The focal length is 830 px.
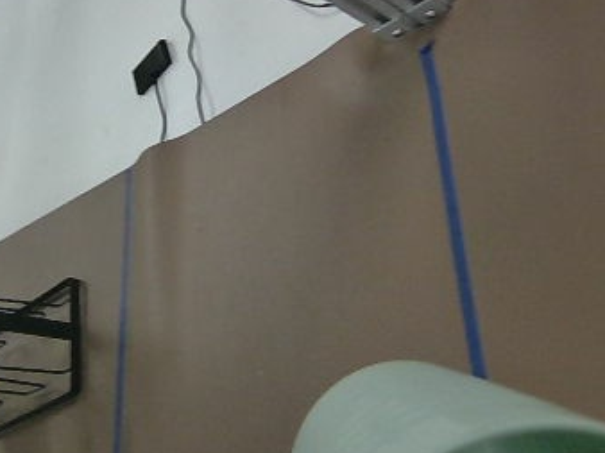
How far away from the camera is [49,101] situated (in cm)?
121.6

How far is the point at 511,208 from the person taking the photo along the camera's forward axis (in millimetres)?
546

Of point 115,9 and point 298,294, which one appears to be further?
point 115,9

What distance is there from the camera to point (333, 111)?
652 mm

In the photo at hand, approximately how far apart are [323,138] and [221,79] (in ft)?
1.089

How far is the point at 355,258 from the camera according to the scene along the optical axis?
608 mm

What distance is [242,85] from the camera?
925 millimetres

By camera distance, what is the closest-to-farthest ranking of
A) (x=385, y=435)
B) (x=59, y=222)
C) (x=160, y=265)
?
1. (x=385, y=435)
2. (x=160, y=265)
3. (x=59, y=222)

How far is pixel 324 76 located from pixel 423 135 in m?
0.113

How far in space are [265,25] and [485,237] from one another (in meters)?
0.467

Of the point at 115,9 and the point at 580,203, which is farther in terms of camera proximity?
the point at 115,9

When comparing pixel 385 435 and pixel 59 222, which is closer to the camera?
pixel 385 435

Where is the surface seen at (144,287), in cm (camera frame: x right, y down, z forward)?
(-14.3, 5.5, 74.5)

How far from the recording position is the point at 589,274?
0.507m

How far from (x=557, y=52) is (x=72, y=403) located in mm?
528

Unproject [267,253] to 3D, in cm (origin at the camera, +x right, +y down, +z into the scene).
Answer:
(-2.8, 2.1, 66.1)

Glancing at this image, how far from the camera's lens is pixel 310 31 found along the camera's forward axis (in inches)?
34.77

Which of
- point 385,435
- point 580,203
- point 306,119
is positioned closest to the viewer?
point 385,435

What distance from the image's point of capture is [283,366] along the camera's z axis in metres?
0.625

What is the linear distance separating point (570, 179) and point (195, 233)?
12.71 inches

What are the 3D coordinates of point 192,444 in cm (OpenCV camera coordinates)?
(-8.7, 17.0, 66.3)

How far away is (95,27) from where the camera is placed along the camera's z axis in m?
1.184

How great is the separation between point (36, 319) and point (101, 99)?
401mm
